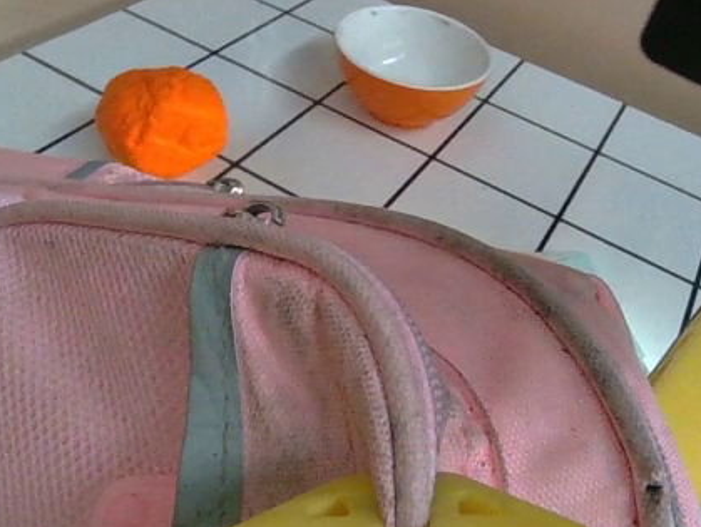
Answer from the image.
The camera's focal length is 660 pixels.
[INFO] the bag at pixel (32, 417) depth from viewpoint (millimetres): 111
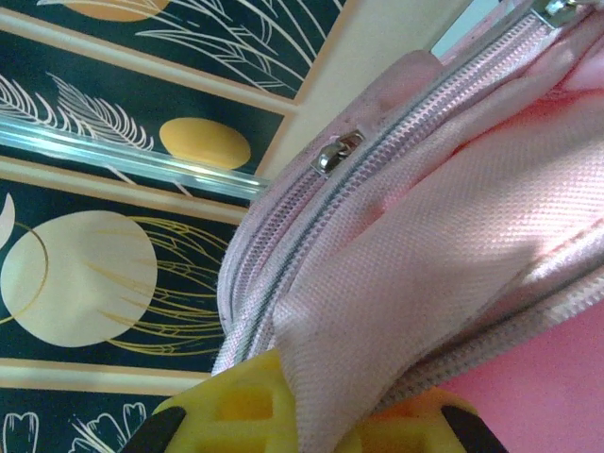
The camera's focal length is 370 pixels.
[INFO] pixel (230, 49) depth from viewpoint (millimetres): 529
